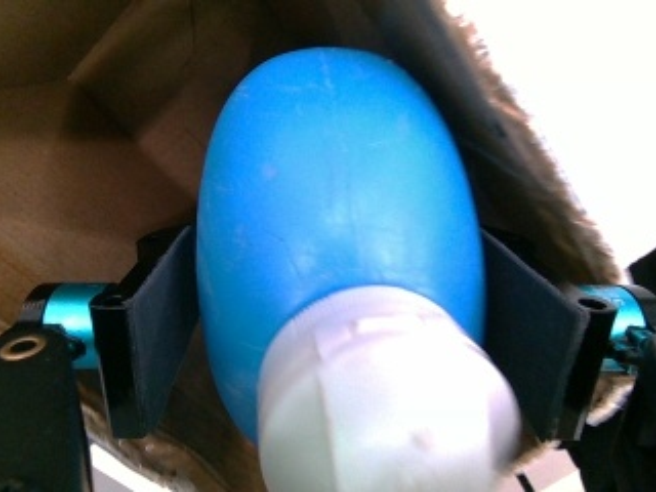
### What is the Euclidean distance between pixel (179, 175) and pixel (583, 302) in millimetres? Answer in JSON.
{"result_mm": 203}

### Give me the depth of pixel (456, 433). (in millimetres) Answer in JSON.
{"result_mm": 43}

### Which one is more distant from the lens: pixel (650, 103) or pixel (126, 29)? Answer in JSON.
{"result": "pixel (650, 103)"}

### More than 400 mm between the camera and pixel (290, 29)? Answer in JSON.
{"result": false}

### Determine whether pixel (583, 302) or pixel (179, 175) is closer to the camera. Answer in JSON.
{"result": "pixel (583, 302)"}

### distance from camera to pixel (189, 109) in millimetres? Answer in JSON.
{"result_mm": 217}

